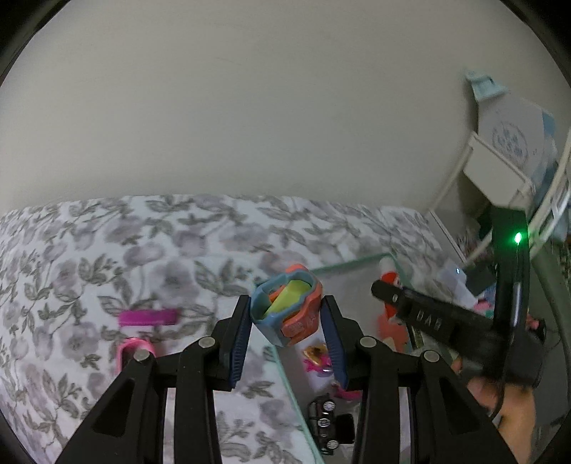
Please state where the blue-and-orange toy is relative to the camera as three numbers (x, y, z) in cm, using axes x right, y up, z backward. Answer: (0.1, -2.8, -10.5)
